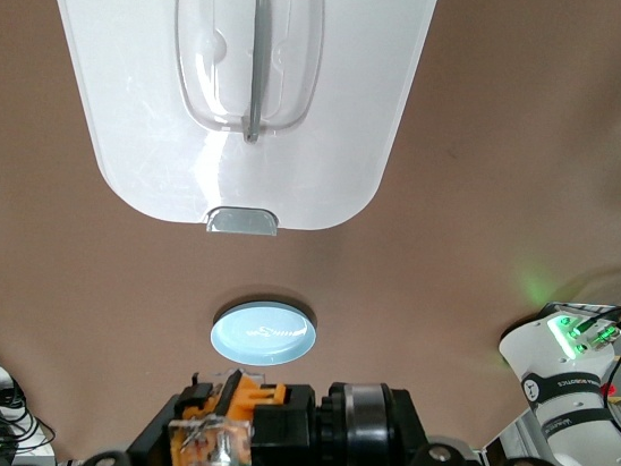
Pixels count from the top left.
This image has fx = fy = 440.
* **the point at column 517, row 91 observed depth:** 500 mm
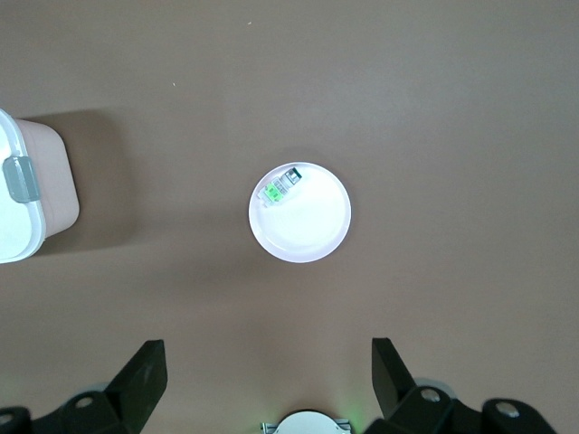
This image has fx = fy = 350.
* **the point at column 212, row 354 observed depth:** 715 mm
